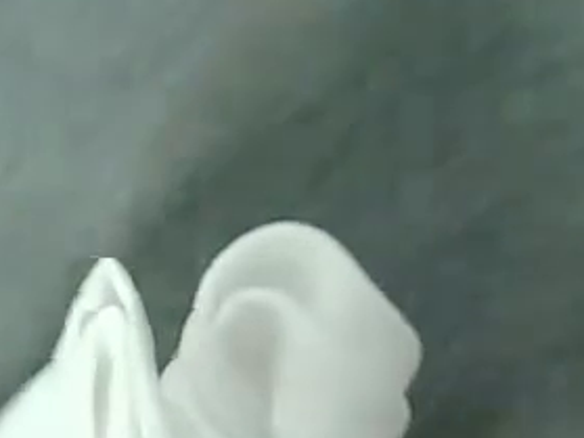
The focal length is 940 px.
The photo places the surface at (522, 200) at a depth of 9.8 in.
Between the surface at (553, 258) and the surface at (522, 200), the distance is 0.7 in.
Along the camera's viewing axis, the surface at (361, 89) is 10.4 in out.
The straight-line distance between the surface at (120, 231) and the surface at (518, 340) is 4.6 in.
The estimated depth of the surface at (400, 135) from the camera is 10.2 in.
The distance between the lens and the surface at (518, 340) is 9.7 in.
